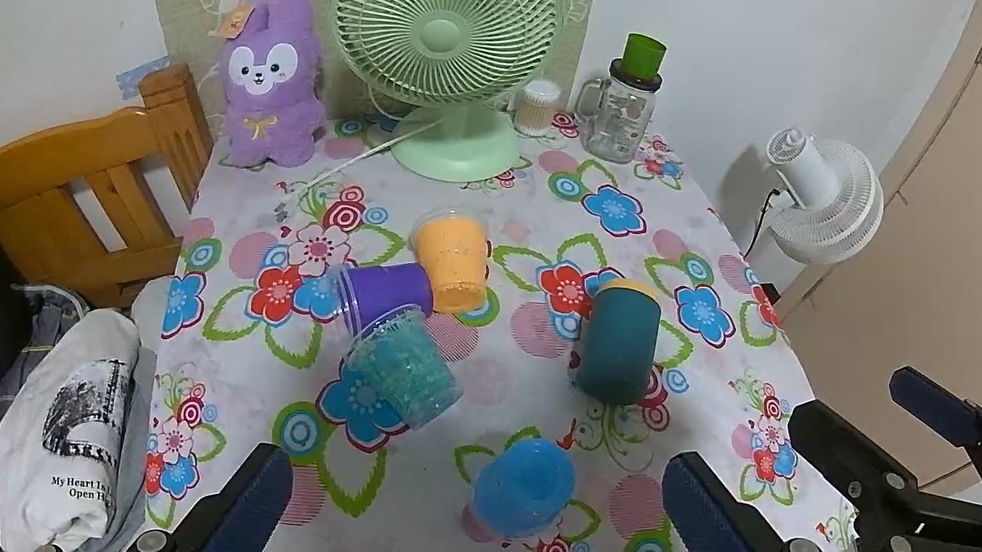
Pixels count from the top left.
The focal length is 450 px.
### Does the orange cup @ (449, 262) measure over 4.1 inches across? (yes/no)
No

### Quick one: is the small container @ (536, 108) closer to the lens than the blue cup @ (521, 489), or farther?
Farther

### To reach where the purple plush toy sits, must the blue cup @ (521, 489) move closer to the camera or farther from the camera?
Farther

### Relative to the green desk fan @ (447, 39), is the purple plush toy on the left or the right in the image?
Left

